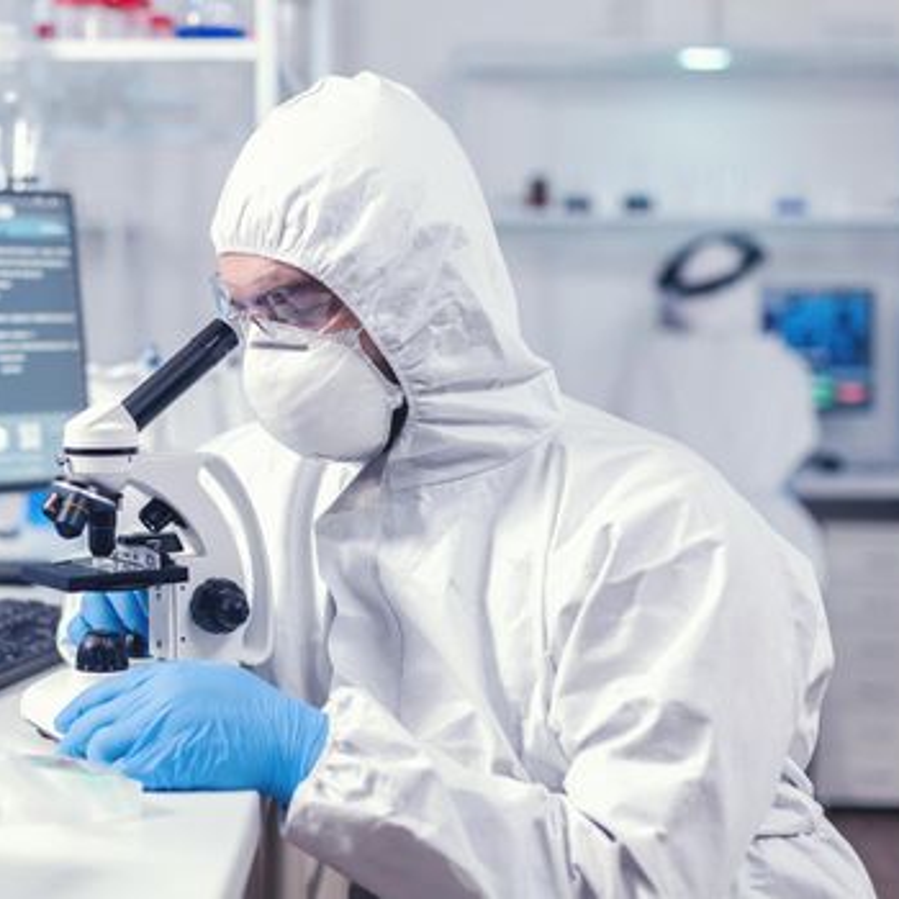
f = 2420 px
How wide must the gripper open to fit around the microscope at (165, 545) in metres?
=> 0.17
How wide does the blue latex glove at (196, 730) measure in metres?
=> 0.09
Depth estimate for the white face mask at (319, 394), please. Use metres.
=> 2.04
